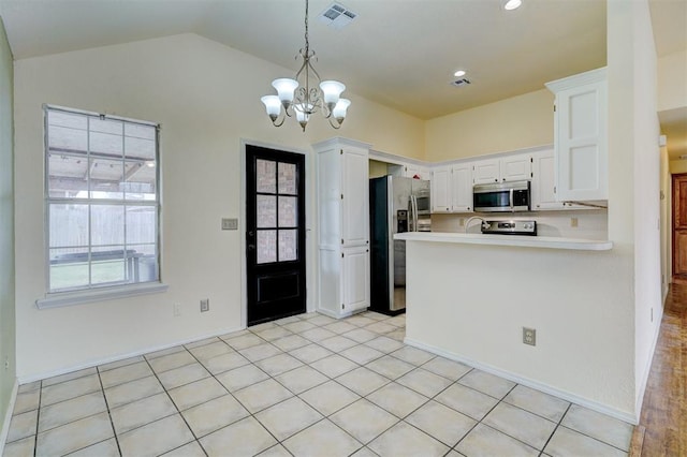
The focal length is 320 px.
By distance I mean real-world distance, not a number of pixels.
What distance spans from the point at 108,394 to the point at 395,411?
2.04 metres

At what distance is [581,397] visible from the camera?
2137 mm

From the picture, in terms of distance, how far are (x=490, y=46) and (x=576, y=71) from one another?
1541mm

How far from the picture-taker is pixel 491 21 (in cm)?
311

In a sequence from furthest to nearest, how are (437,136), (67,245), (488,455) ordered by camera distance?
(437,136)
(67,245)
(488,455)

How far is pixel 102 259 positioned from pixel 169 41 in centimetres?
220

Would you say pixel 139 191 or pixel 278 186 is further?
pixel 278 186

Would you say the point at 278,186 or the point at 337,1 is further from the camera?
the point at 278,186

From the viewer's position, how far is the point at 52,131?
2.69 meters

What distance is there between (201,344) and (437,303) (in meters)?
2.37

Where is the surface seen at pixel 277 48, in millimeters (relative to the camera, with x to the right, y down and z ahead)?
(-745, -2028, 3664)

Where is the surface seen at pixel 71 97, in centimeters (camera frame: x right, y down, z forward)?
(-227, -110, 271)

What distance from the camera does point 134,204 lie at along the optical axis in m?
3.09

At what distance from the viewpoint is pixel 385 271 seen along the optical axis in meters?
4.42

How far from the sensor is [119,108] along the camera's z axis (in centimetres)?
294

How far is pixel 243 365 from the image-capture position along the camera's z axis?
2791mm

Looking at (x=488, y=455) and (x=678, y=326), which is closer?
(x=488, y=455)

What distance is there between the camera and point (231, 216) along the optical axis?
3.63 meters

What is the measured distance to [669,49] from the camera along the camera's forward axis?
356 centimetres

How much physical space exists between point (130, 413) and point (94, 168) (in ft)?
6.81

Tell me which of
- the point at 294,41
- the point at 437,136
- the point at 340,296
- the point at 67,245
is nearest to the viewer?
the point at 67,245

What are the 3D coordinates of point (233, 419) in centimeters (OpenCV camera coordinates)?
(-68, 119, 202)

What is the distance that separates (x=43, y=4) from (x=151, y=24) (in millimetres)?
922
